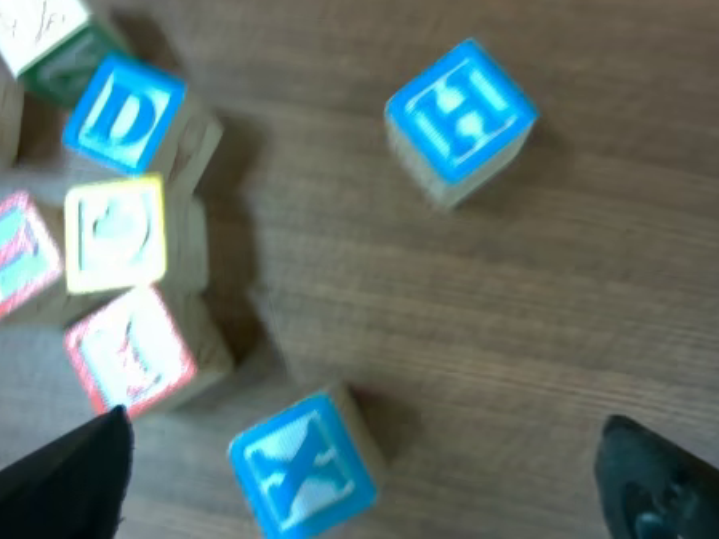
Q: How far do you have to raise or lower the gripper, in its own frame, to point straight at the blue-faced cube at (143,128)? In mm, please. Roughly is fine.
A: 41 millimeters up.
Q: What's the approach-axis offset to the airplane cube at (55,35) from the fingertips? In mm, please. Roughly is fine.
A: Around 97 millimeters.
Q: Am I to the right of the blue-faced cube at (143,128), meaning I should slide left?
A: Yes.
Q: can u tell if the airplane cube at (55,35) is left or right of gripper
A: Left.
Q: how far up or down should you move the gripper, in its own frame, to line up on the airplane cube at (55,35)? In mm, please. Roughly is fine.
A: 65 millimeters up.
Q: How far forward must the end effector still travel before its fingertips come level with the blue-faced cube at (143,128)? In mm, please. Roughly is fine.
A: Around 77 millimeters.
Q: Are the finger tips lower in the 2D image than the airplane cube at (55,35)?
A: Yes.
